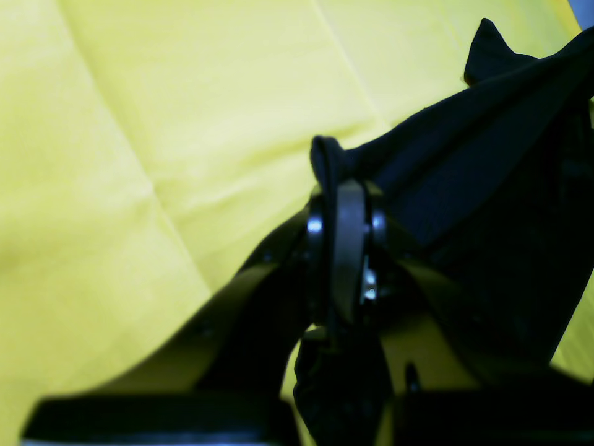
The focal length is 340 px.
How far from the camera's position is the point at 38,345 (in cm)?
19.6

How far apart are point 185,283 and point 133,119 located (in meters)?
0.119

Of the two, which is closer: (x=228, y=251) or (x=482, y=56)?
(x=228, y=251)

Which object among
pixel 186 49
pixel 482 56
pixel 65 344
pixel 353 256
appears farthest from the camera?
pixel 482 56

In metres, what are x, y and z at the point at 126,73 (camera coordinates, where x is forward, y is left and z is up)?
(0.255, 0.119, 0.106)

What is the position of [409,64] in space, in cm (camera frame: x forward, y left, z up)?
(37.0, -12.9, 18.1)

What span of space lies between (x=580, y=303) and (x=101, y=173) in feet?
1.713

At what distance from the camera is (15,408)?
0.187 m

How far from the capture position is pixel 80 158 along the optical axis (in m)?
0.225

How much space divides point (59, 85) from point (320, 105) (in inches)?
7.49

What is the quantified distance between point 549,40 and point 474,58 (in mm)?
243

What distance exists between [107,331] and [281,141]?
0.180 m

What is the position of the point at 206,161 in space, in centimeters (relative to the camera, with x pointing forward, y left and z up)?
(26.2, 6.6, 4.6)

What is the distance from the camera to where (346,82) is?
0.330 meters

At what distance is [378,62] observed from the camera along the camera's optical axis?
0.353m

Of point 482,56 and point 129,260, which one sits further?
point 482,56

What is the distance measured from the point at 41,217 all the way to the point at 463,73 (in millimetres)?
441

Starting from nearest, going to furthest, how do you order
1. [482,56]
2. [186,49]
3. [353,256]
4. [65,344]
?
[353,256] < [65,344] < [186,49] < [482,56]

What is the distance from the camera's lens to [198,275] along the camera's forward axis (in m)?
0.236

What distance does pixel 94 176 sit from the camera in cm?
22.5

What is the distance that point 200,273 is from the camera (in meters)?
0.238

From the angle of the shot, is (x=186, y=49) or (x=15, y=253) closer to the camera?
(x=15, y=253)

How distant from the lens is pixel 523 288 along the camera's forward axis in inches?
13.13
